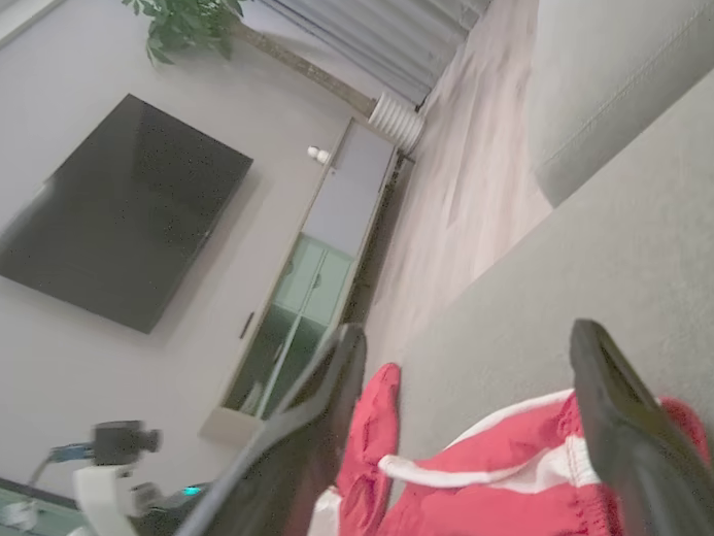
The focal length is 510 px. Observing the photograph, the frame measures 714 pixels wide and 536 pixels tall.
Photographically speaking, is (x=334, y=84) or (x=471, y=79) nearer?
(x=471, y=79)

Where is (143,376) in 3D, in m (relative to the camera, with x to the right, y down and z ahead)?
(-0.926, 0.487, 2.446)

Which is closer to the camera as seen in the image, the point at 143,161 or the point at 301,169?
the point at 143,161

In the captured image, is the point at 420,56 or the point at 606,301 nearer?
the point at 606,301

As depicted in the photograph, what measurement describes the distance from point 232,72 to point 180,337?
6.128 feet

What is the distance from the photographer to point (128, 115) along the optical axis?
9.846ft

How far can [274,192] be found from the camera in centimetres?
326.1

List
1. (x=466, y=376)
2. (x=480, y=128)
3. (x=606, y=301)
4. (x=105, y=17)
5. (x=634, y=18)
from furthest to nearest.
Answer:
(x=105, y=17), (x=480, y=128), (x=634, y=18), (x=466, y=376), (x=606, y=301)

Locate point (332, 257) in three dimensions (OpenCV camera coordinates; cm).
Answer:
(-12.0, -5.4, 274.2)

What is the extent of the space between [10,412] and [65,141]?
1.35 meters

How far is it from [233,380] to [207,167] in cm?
130.7

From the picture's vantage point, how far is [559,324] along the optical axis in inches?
14.00

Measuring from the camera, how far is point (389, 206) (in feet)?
11.49

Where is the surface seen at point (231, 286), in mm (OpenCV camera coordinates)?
(-640, 99, 2846)

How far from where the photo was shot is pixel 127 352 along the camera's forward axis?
246.8cm

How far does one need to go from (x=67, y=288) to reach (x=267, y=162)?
4.438 ft

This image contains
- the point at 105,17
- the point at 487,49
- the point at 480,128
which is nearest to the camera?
the point at 480,128

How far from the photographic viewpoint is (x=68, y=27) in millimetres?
3186

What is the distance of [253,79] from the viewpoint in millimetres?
3631

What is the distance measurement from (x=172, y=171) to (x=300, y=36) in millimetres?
1729

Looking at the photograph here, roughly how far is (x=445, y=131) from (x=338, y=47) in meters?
1.65

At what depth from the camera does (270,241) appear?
3080 mm

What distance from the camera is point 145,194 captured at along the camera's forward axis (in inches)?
110.79
